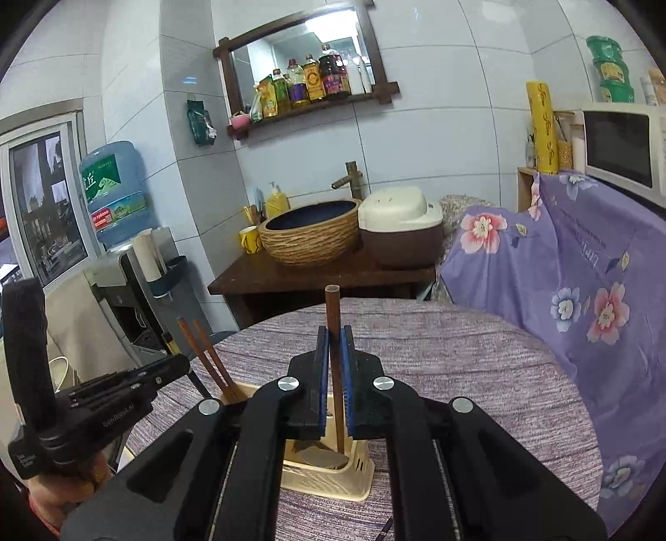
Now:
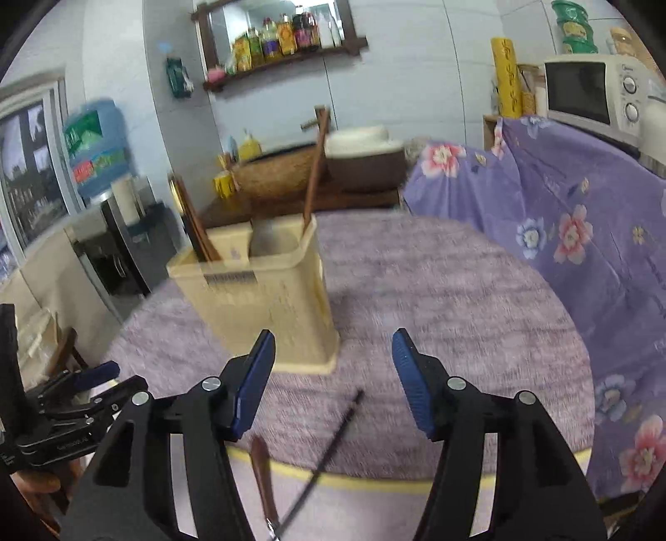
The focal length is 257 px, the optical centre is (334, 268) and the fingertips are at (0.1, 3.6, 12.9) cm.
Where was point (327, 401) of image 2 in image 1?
[359, 526]
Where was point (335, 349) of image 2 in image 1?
[369, 481]
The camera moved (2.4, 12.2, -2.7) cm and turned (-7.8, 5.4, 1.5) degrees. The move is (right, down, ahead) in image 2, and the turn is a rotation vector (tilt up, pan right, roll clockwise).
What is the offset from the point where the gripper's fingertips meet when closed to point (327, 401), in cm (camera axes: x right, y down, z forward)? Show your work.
Same point in image 1: (359, 526)
Lens distortion: too large to triangulate
Estimated depth ≈ 23.8 cm
Right of the camera ≈ -0.7 cm
Down from the camera ≈ 13.6 cm
Offset = (right, down, depth) - fingertips = (-0.7, 13.6, 23.8) - (0.1, 3.6, 12.9) = (-0.8, 10.0, 10.9) cm
If I closed now, would that point be between the fingertips? no
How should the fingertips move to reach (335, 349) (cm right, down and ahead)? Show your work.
Same point in image 1: (369, 481)
Lens distortion: too large to triangulate
Estimated depth ≈ 28.3 cm
Right of the camera ≈ 0.2 cm
Down from the camera ≈ 9.3 cm
Offset = (right, down, depth) - fingertips = (0.2, 9.3, 28.3) - (0.1, 3.6, 12.9) = (0.1, 5.7, 15.4) cm
If I closed now, would that point be between the fingertips? no
